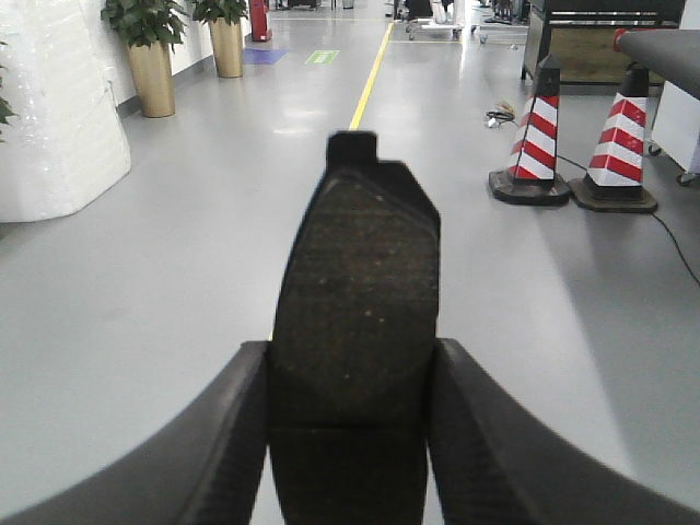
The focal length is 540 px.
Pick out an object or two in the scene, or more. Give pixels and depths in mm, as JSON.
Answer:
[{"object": "conveyor", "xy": [662, 44], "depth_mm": 2011}]

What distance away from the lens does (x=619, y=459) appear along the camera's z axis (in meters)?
1.332

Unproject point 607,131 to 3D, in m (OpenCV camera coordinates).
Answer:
(1.202, -0.532, 2.524)

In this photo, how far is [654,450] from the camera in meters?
1.351

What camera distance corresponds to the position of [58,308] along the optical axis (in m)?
1.908

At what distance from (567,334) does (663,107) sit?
1937mm

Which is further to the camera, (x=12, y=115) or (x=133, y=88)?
(x=133, y=88)

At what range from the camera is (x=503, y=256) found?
2.176 m

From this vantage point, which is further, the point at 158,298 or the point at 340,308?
the point at 158,298

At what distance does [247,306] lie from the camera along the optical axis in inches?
73.90

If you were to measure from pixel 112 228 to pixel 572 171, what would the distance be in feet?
7.813

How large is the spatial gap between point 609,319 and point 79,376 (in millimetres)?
1686

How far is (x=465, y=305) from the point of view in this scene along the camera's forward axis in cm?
189.2

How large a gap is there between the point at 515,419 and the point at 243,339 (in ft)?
5.578

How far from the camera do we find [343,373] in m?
0.118

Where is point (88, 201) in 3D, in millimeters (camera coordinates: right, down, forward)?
(-1265, -212, 2617)

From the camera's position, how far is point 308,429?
125mm
